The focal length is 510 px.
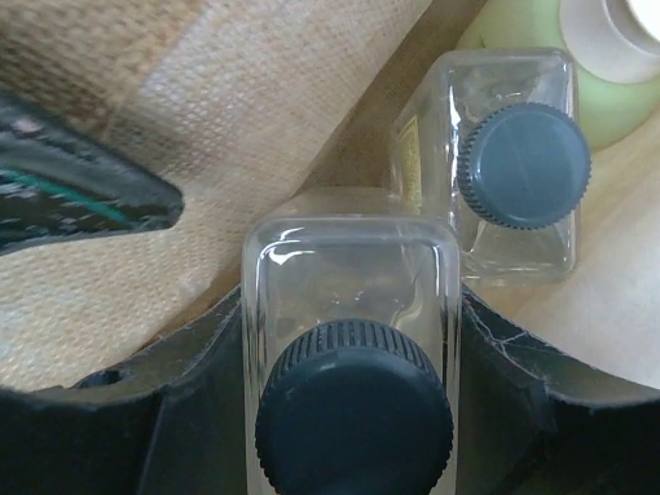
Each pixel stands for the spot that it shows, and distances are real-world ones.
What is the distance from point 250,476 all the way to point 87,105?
8.2 cm

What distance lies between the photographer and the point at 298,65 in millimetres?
128

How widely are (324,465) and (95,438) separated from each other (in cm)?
5.0

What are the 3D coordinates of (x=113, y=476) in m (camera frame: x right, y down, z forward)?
(-0.024, 0.025, 0.058)

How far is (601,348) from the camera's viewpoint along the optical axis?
141 millimetres

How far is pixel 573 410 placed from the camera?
5.1cm

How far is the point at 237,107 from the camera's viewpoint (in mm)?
123

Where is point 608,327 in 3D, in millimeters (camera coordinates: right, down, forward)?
(82, 23, 143)

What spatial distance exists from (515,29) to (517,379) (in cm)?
14.8

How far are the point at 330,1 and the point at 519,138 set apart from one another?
62mm

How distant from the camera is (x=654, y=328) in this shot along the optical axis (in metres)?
0.13

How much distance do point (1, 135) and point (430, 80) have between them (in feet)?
0.40

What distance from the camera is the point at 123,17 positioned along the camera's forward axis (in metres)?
0.08

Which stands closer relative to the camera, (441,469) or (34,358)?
(441,469)

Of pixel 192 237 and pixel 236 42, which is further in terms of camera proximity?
pixel 192 237

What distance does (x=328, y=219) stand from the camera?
110 millimetres

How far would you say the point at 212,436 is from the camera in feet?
0.28

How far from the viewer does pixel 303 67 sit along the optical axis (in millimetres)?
131

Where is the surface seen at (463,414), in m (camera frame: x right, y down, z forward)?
(0.028, 0.035, 0.104)

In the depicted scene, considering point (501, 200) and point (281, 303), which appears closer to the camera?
point (281, 303)

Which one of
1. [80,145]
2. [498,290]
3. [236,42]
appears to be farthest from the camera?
[498,290]

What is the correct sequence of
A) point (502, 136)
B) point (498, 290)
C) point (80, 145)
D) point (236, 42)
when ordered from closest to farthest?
point (80, 145) → point (236, 42) → point (502, 136) → point (498, 290)

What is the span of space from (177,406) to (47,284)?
80mm
